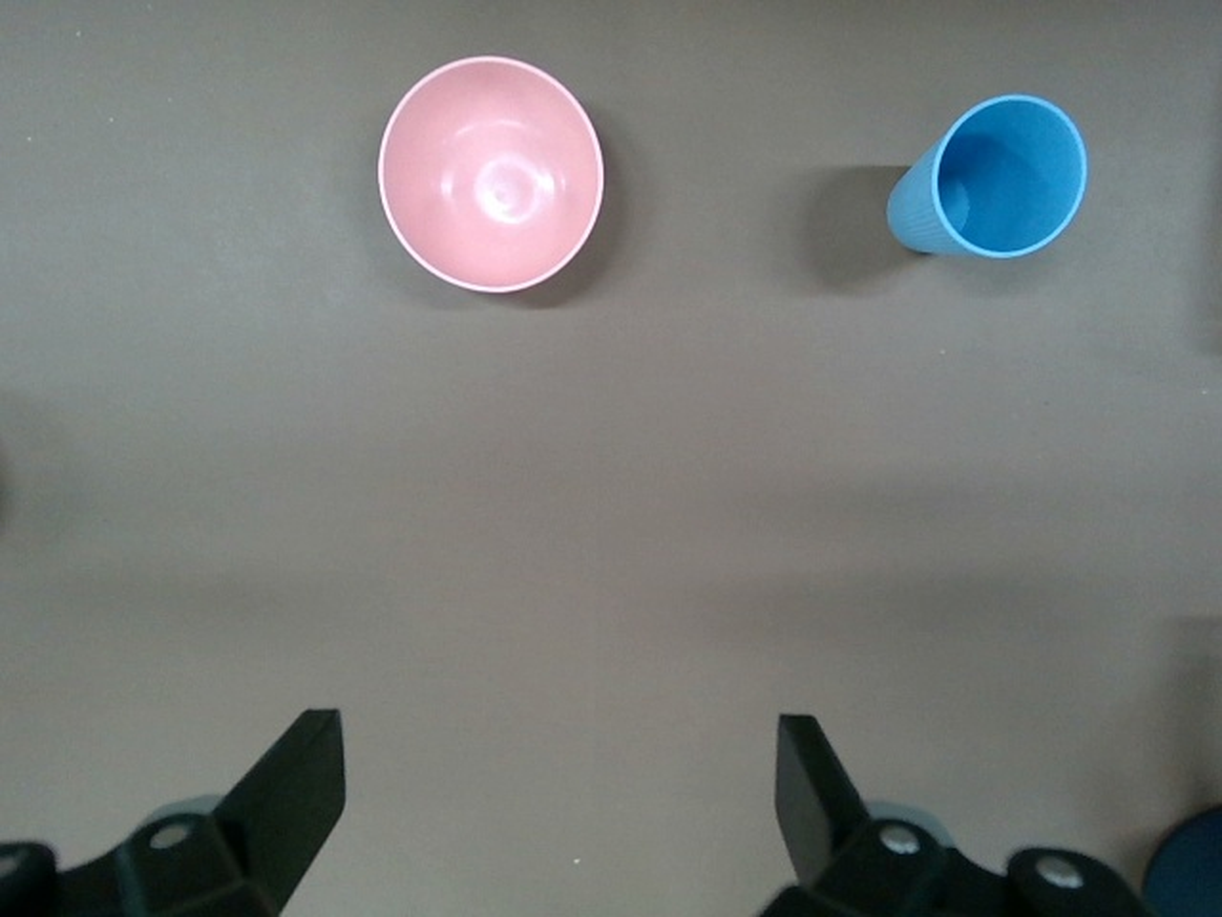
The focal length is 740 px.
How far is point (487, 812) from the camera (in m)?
0.571
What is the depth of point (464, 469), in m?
0.525
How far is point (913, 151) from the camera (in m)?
0.487
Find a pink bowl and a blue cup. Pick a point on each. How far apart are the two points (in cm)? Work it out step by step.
Pink bowl: pixel (491, 172), depth ~ 48.0 cm
Blue cup: pixel (993, 182), depth ~ 46.0 cm
Offset in the image plane ~ 31.8 cm
Depth offset = 48.0 - 46.0 = 2.0 cm
Straight-line distance = sqrt(offset in the image plane**2 + depth offset**2) = sqrt(31.8**2 + 2.0**2) = 31.9 cm
